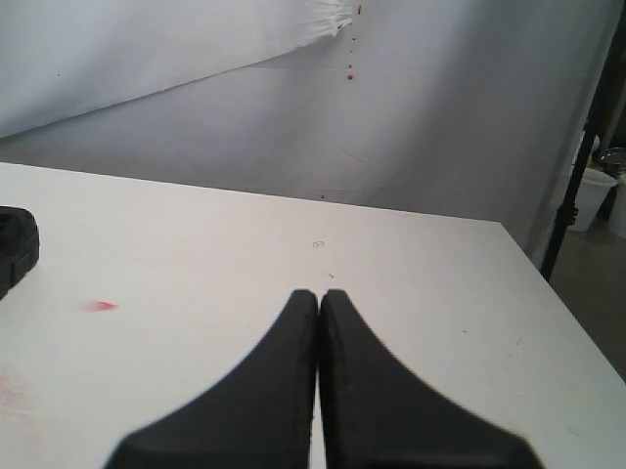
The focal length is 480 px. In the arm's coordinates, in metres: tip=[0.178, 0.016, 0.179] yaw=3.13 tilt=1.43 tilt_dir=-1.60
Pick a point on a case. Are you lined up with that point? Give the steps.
Case: at (16, 244)
Spot straight below the gripper: below the picture
Error right in the picture ≈ -0.245 m
Error up in the picture ≈ 0.289 m
Picture right, in the arm's axes = (cos(yaw), sin(yaw)) = (cos(3.13), sin(3.13)) = (-1.000, 0.012)
Picture up, in the arm's axes = (-sin(yaw), cos(yaw)) = (-0.012, -1.000)
Move = error right × picture right + error up × picture up = -0.245 × (-1.000, 0.012) + 0.289 × (-0.012, -1.000) = (0.242, -0.292) m
Goal = tip + move = (0.178, 0.016) + (0.242, -0.292) = (0.420, -0.276) m
Distance to move = √(0.242² + (-0.292)²) = 0.379 m
Lined up (within 0.02 m)? 0.379 ≥ 0.02, so no
